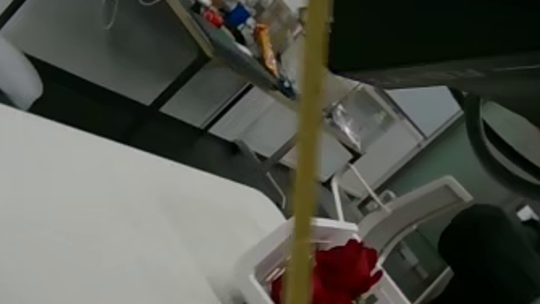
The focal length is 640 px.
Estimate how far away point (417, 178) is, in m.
5.733
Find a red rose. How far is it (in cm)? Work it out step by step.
Position in the image: (354, 270)
Edges: (341, 247), (357, 296)
Span in the image = √((357 − 341)² + (296 − 247)²) = 52 px
Real span ≈ 6.6 cm
Distance = focal length × real span ÷ span in the image = 640 × 6.6 ÷ 52 = 81.2 cm
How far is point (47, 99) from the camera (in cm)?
251.4
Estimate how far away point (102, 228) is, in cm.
61.9
